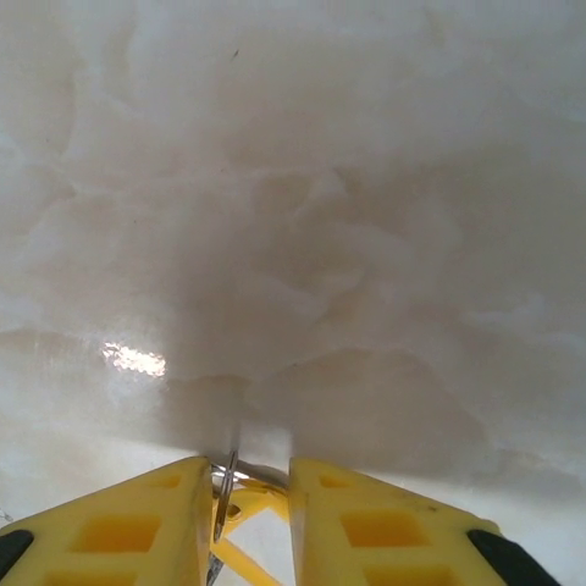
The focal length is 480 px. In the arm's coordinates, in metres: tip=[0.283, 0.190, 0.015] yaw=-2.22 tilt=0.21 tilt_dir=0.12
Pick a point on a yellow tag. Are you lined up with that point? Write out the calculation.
Yellow tag: at (238, 507)
Going straight down, the gripper lands at: (256, 454)
Gap right in the picture ≈ -0.004 m
Gap up in the picture ≈ -0.013 m
Picture right, in the arm's axes = (cos(yaw), sin(yaw)) = (cos(-2.22), sin(-2.22)) = (-0.605, -0.797)
Picture up, in the arm's axes = (-sin(yaw), cos(yaw)) = (0.797, -0.605)
Move = gap right × picture right + gap up × picture up = -0.004 × (-0.605, -0.797) + (-0.013) × (0.797, -0.605) = (-0.008, 0.011) m
Goal = tip + move = (0.283, 0.190) + (-0.008, 0.011) = (0.275, 0.201) m
Distance to move = √((-0.008)² + 0.011²) = 0.014 m
Lined up (within 0.02 m)? 0.014 < 0.02, so yes
